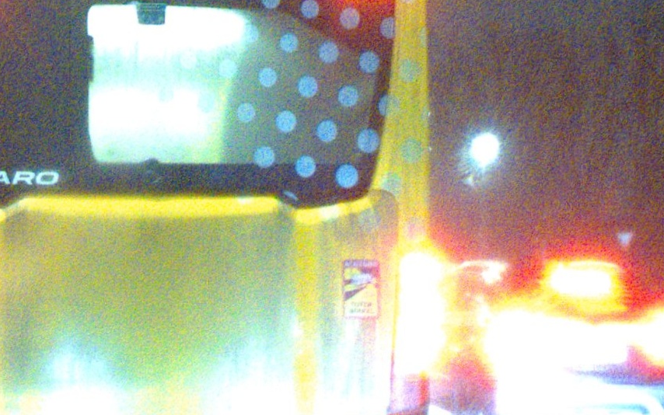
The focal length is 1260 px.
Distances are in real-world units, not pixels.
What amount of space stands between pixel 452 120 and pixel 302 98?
685 millimetres

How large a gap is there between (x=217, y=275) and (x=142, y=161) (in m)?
0.56

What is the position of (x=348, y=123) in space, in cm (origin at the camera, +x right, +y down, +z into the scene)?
(7, -34, 544)

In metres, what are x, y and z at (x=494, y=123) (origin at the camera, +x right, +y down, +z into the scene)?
(0.69, -0.34, 5.50)

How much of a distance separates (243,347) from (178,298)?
345 millimetres

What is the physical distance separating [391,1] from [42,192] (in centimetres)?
170

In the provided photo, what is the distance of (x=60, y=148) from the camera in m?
5.28

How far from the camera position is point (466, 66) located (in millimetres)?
5477

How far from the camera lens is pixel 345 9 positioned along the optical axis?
17.9 ft

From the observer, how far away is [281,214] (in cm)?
537

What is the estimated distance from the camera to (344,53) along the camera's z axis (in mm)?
5496

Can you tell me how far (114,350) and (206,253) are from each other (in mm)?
558

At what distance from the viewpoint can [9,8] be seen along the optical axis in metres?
5.27

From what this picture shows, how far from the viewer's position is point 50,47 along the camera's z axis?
526 centimetres

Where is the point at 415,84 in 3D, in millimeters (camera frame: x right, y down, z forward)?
(354, -505, 5517)

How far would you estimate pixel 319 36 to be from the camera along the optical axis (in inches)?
214

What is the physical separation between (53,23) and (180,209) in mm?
925

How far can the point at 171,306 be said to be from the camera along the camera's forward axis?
17.4 ft
